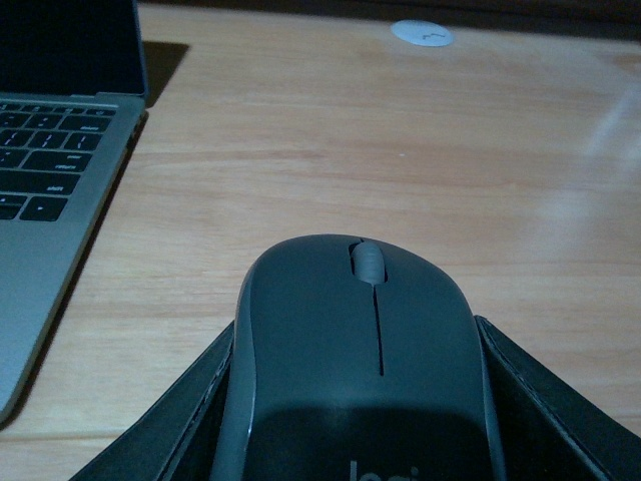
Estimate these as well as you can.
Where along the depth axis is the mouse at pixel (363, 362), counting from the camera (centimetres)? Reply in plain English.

Looking through the camera, the mouse at pixel (363, 362) is about 7.4 centimetres away.

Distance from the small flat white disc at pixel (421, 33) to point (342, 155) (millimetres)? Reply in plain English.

The distance separating point (342, 155) and the small flat white disc at pixel (421, 33) is roughly 265 millimetres.

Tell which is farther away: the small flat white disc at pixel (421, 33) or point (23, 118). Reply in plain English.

Between the small flat white disc at pixel (421, 33) and point (23, 118), the one lying at greater depth is the small flat white disc at pixel (421, 33).

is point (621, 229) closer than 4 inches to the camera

nope

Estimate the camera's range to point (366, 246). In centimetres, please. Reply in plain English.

The distance between the lens and point (366, 246) is 9.9 centimetres.

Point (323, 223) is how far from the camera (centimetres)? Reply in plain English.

From where the picture was taken, point (323, 223) is about 22.9 centimetres away.

